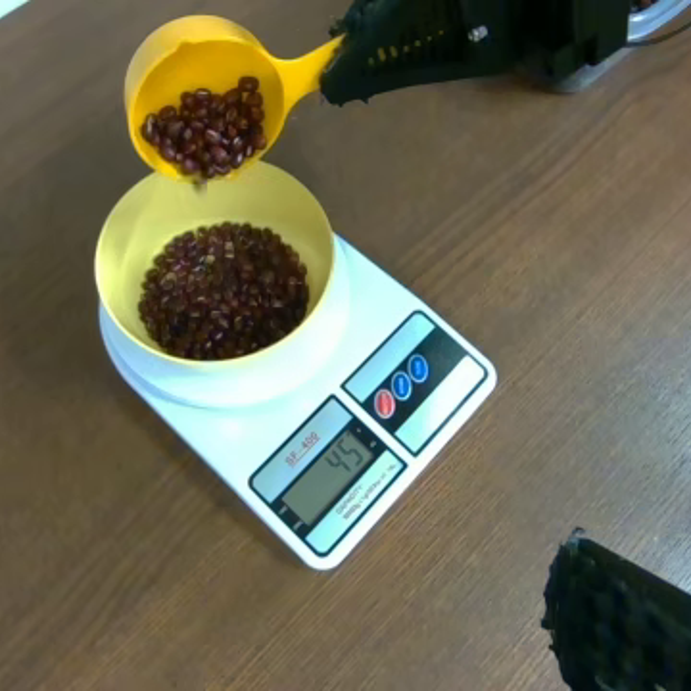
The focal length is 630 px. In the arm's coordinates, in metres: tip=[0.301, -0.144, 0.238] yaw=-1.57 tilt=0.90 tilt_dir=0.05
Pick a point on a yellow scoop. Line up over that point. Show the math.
Yellow scoop: pixel (202, 50)
Going straight down, the gripper lands at: (294, 618)
Error right in the image ≈ -0.028 m
Error up in the image ≈ 0.187 m
Image right, in the arm's axes = (cos(yaw), sin(yaw)) = (cos(-1.57), sin(-1.57)) = (0.001, -1.000)
Image up, in the arm's axes = (-sin(yaw), cos(yaw)) = (1.000, 0.001)
Move = error right × image right + error up × image up = -0.028 × (0.001, -1.000) + 0.187 × (1.000, 0.001) = (0.187, 0.028) m
Goal = tip + move = (0.301, -0.144) + (0.187, 0.028) = (0.488, -0.116) m
Distance to move = √(0.187² + 0.028²) = 0.189 m
Lined up before moving (within 0.02 m)? 0.189 ≥ 0.02, so no
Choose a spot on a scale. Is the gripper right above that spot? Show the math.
Scale: pixel (321, 450)
Going straight down, the gripper lands at: (294, 618)
Error right in the image ≈ 0.015 m
Error up in the image ≈ 0.083 m
Image right, in the arm's axes = (cos(yaw), sin(yaw)) = (cos(-1.57), sin(-1.57)) = (0.001, -1.000)
Image up, in the arm's axes = (-sin(yaw), cos(yaw)) = (1.000, 0.001)
Move = error right × image right + error up × image up = 0.015 × (0.001, -1.000) + 0.083 × (1.000, 0.001) = (0.083, -0.015) m
Goal = tip + move = (0.301, -0.144) + (0.083, -0.015) = (0.384, -0.159) m
Distance to move = √(0.083² + (-0.015)²) = 0.084 m
Lined up (within 0.02 m)? 0.084 ≥ 0.02, so no
